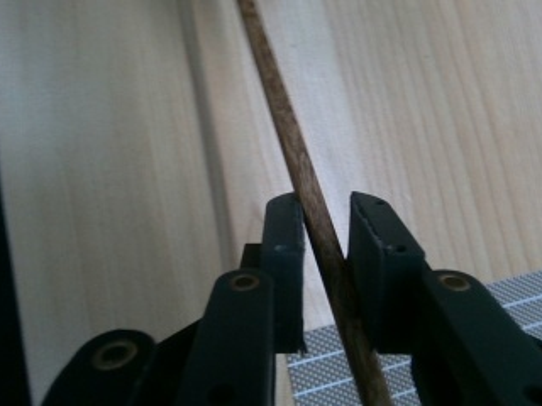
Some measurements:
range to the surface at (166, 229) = 16.1 cm.
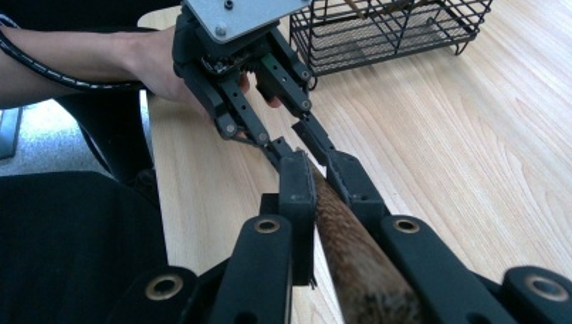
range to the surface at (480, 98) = 33.7 cm.
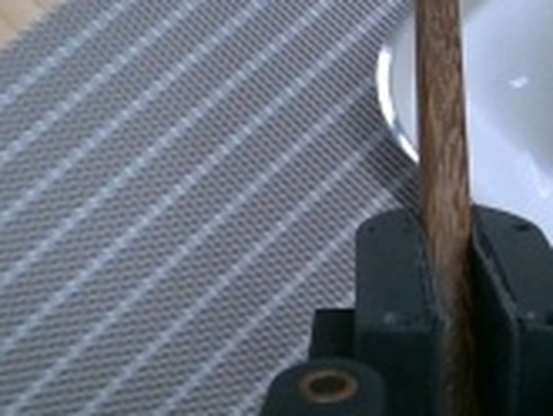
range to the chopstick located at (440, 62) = 11.9 cm.
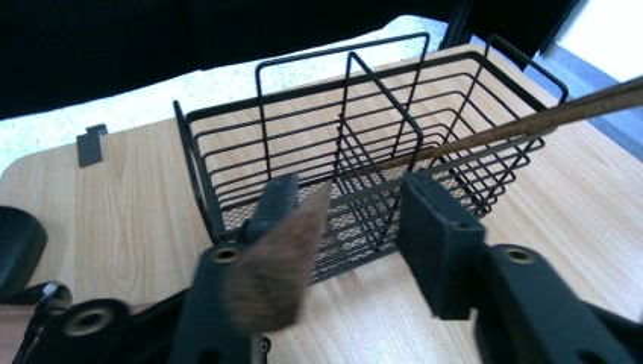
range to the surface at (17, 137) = 118.5 cm.
